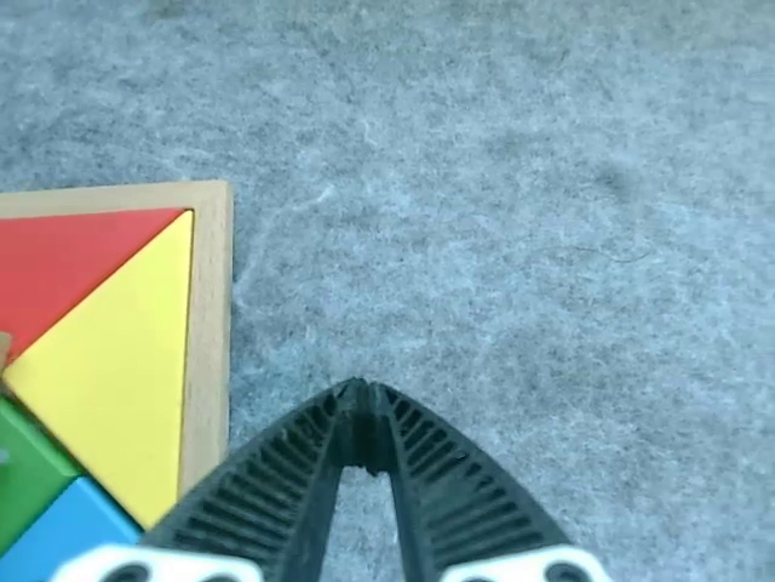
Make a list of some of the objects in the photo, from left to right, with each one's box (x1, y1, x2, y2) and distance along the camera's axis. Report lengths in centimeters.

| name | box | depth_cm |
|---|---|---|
| red triangle block | [0, 209, 183, 363] | 15.7 |
| blue block | [0, 477, 140, 582] | 13.3 |
| green block | [0, 398, 80, 554] | 13.6 |
| wooden puzzle tray | [0, 181, 232, 582] | 15.4 |
| yellow triangle block | [5, 211, 193, 527] | 14.6 |

